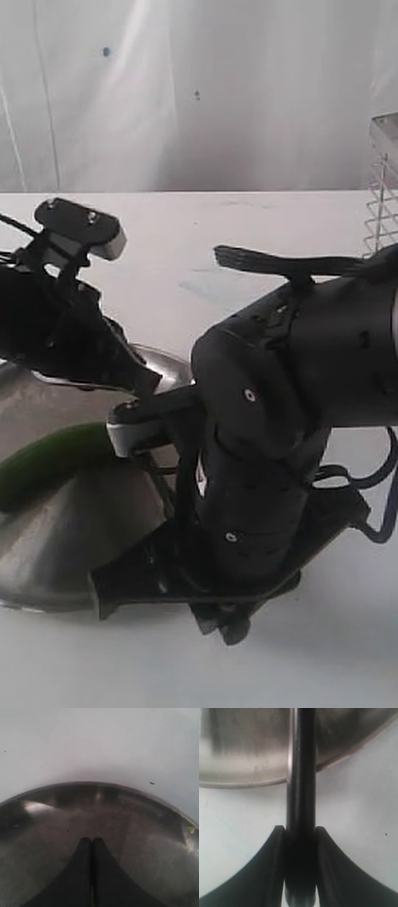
- What's the camera's distance to pixel (101, 885)? In centimeters, please. A rough figure will do. Tell me briefly.
- The camera depth at pixel (101, 885) is 7cm.
- Give an estimate of the distance between pixel (167, 889) and pixel (101, 885). In centimeters, please. A rough figure will do. Tell me briefly.
- Taking depth into account, pixel (167, 889) and pixel (101, 885) are 11cm apart.
- Give the depth of pixel (10, 727) relative to the camera. In centimeters, please. A rough figure will do. Tell me briefly.
- The camera is separated from pixel (10, 727) by 21cm.
- Need to know how much deeper pixel (17, 793) is than pixel (98, 866). In centimeters, please. A rough figure will do. Tell me briefly.
- The range offset of pixel (17, 793) beyond pixel (98, 866) is 9cm.
- Depth of pixel (140, 768) from the viewer? In centimeters, please. A rough figure will do. Tell me briefly.
- Pixel (140, 768) lies at roughly 21cm from the camera.
